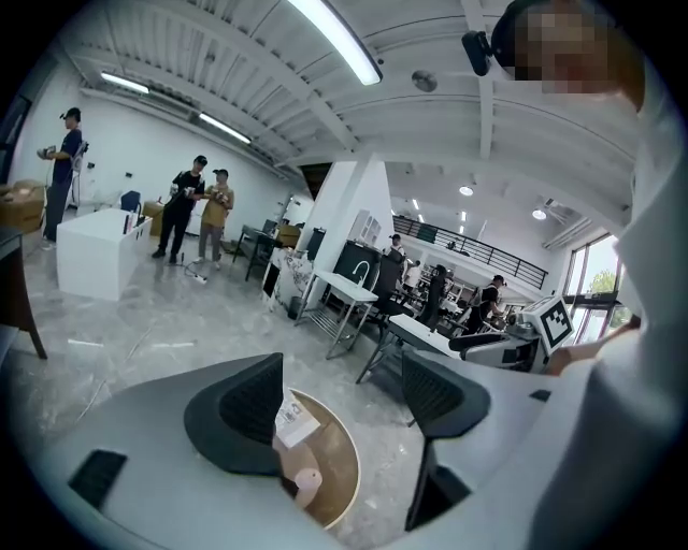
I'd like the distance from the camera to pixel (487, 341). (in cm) About 21.7 cm
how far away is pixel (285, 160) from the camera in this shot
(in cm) About 345.3 cm
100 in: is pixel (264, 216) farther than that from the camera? Yes
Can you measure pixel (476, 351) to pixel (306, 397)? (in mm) About 770 mm
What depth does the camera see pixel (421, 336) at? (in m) About 1.228 m
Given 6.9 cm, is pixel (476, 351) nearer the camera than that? No
